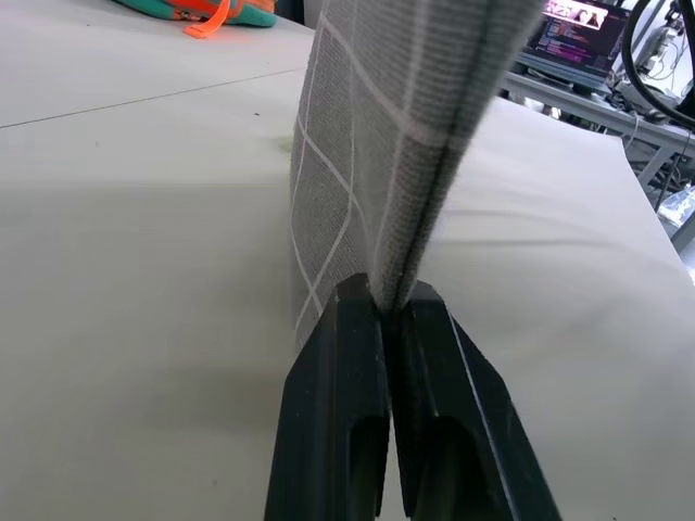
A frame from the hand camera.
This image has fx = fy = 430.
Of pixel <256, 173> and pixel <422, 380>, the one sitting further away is pixel <256, 173>.
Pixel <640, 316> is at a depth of 23 centimeters.
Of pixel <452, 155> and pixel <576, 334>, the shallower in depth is pixel <452, 155>.
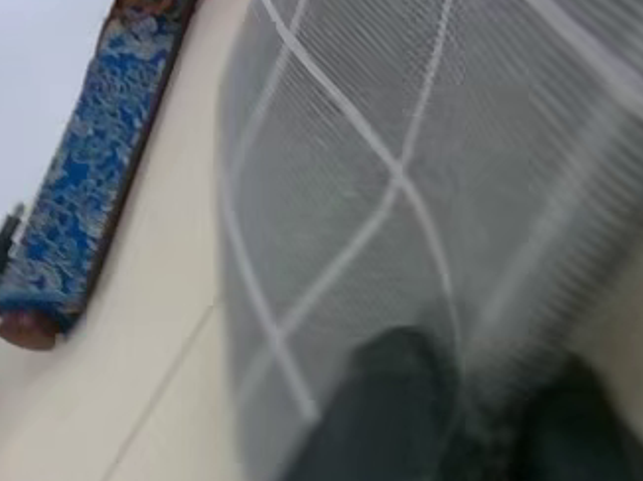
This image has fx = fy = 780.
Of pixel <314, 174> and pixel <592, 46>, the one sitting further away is pixel <314, 174>.
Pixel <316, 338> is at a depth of 12 centimeters.
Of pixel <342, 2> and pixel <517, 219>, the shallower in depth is pixel <517, 219>.
